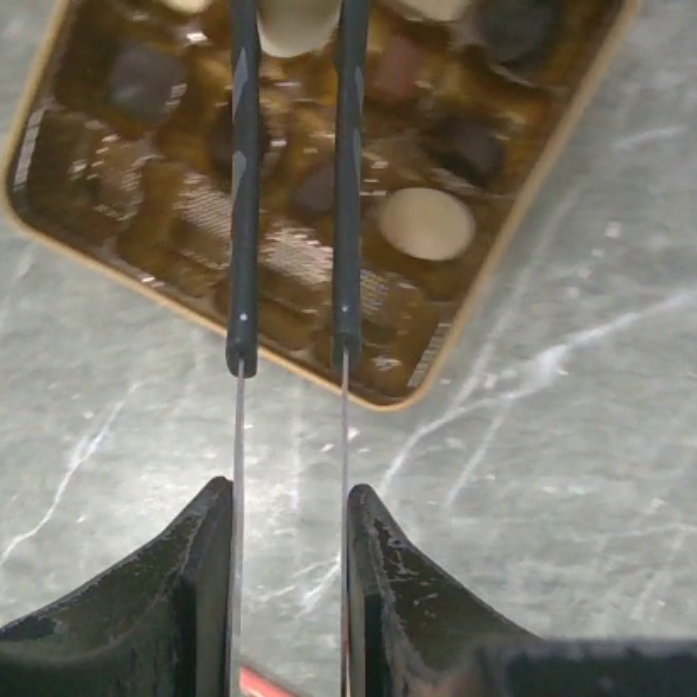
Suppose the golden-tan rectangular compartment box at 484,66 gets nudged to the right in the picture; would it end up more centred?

no

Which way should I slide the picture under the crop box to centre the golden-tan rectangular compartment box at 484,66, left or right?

left

